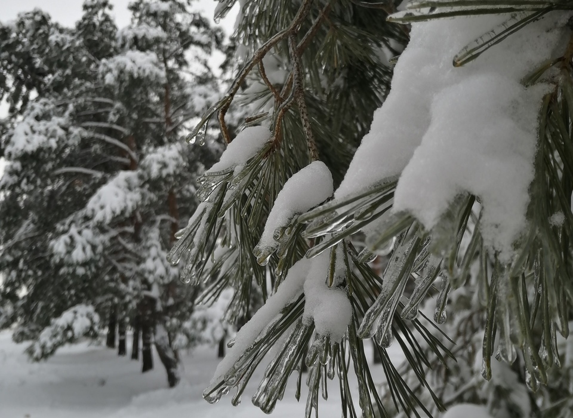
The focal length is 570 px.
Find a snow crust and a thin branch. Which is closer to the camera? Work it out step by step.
Snow crust: at (460, 125), depth ≈ 27.6 cm
Thin branch: at (301, 99), depth ≈ 46.7 cm
Compare the depths: 27.6 < 46.7
Closer: snow crust
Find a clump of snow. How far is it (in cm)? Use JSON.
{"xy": [265, 314], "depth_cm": 37.8}
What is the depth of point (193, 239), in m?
0.47
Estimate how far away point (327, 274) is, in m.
0.37
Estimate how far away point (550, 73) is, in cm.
30.3
